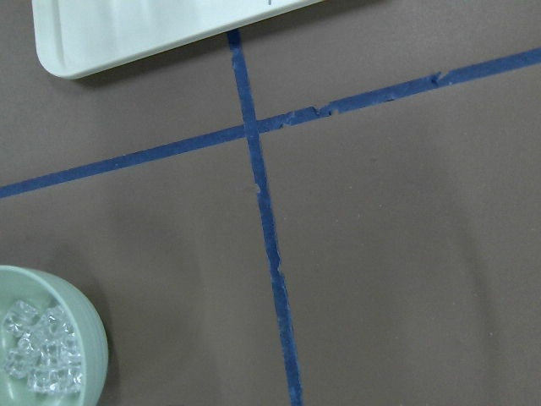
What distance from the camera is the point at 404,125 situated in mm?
264

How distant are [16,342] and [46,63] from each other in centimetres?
22.9

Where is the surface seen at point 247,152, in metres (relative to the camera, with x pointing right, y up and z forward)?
(-0.018, 0.036, 0.289)

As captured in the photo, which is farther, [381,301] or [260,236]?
[260,236]

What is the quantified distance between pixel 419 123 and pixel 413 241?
7.9 cm

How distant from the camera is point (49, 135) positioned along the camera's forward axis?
1.092 ft

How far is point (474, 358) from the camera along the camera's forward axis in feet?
0.799

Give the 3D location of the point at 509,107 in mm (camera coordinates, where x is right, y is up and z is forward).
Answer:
(152, 60, 249)

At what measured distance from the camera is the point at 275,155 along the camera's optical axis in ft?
0.931

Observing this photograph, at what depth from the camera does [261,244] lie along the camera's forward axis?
28.1cm

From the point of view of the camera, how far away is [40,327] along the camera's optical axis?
1.009 ft

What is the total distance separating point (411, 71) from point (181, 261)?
21.3cm

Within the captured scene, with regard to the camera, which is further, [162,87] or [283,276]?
[162,87]

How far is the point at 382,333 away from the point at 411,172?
0.108 m

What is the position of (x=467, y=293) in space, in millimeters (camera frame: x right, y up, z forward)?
(124, -58, 247)

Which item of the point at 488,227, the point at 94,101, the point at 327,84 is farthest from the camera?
the point at 94,101

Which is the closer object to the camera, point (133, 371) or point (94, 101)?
point (133, 371)

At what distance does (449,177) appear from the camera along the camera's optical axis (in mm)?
255

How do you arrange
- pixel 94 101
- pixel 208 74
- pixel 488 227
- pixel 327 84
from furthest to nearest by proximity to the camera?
1. pixel 94 101
2. pixel 208 74
3. pixel 327 84
4. pixel 488 227

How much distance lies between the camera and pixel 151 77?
12.32 inches

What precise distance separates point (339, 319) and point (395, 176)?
104 millimetres

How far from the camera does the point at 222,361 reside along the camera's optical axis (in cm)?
28.2
